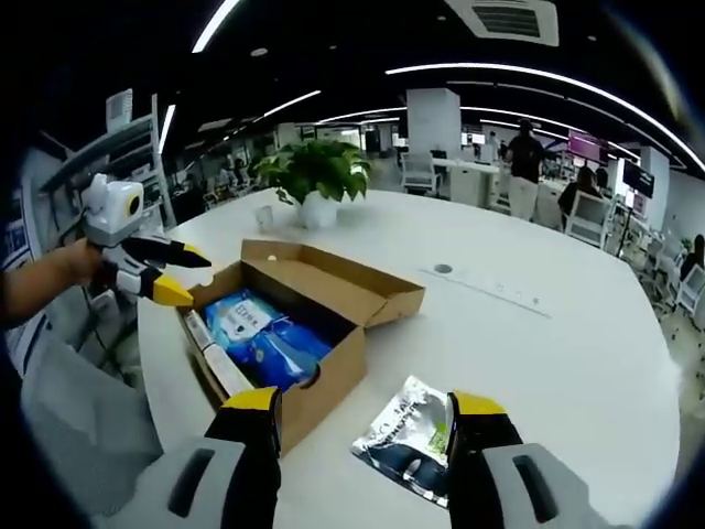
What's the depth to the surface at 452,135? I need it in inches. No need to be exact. 169
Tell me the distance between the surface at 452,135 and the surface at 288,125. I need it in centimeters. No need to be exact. 428
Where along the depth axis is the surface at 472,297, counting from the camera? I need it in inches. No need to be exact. 16
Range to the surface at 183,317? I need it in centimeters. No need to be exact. 29
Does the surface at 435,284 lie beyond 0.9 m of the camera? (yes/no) No
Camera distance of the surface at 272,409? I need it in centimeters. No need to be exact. 8
